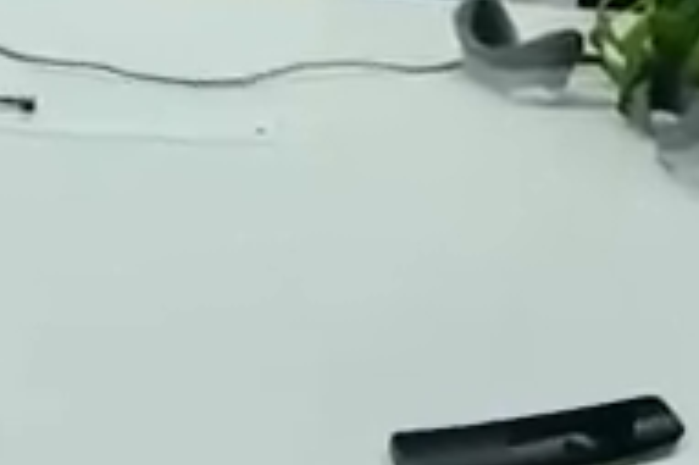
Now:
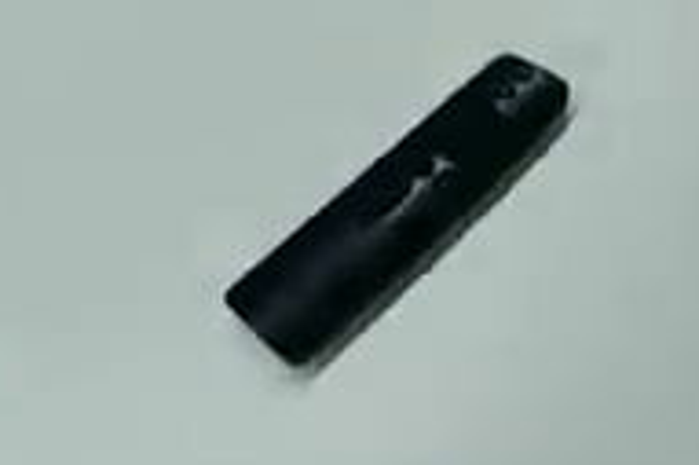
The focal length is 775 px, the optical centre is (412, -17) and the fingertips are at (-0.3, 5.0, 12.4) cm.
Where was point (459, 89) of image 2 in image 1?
[612, 402]
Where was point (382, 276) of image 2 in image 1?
out of view
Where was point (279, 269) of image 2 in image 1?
[435, 439]
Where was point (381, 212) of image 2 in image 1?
[522, 442]
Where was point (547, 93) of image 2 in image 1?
[669, 429]
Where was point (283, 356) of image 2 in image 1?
out of view
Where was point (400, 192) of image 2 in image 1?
[541, 437]
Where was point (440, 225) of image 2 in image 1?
out of view
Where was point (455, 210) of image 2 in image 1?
[574, 464]
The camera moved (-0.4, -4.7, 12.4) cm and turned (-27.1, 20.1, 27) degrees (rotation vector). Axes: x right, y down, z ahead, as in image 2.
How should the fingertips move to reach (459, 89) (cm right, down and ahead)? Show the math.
Same point in image 1: (612, 402)
Lens distortion: too large to triangulate
Depth ≈ 30.2 cm
Right of the camera = (x − centre x) × depth ÷ focal length = (459 − 412) × 30.2 ÷ 775 = 1.8 cm
Down from the camera = (y − centre y) × depth ÷ focal length = (89 − (-17)) × 30.2 ÷ 775 = 4.1 cm
Offset = (right, down, depth) − fingertips = (1.8, 4.1, 30.2) − (-0.3, 5.0, 12.4) = (2.1, -0.9, 17.8) cm
Between the fingers? no
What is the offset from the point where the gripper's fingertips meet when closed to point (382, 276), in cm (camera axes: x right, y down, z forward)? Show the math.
Same point in image 1: out of view, so can't triangulate
Depth ≈ 24.3 cm
Right of the camera ≈ -1.0 cm
Down from the camera ≈ 9.7 cm
Offset = (right, down, depth) − fingertips = (-1.0, 9.7, 24.3) − (-0.3, 5.0, 12.4) = (-0.7, 4.7, 11.9) cm
Between the fingers? no
